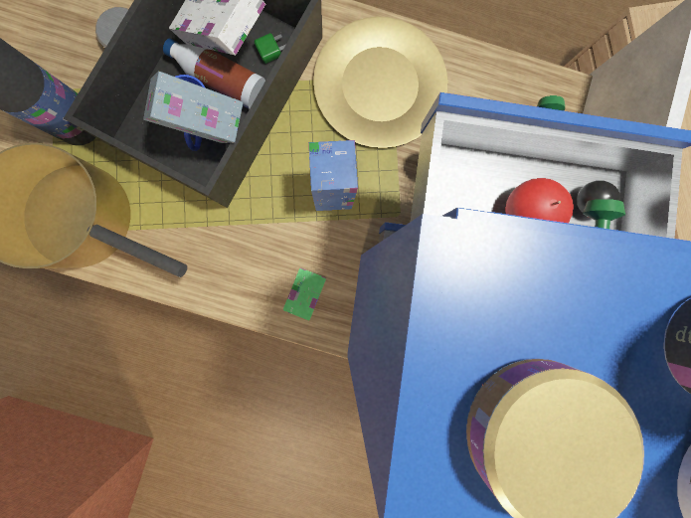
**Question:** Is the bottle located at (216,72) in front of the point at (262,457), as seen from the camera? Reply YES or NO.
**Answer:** YES

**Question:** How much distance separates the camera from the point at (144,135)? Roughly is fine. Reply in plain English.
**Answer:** Relative to the camera, the point at (144,135) sits at a depth of 758 millimeters.

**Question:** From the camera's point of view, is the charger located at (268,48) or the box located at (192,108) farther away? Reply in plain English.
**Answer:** Of the two, the box located at (192,108) and the charger located at (268,48), the farther is the charger.

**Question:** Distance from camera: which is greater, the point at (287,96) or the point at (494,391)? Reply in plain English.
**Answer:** Out of the point at (287,96) and the point at (494,391), the one further from the camera is the point at (287,96).

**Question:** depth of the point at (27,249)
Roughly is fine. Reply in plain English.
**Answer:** Looking through the camera, the point at (27,249) is about 721 millimeters away.

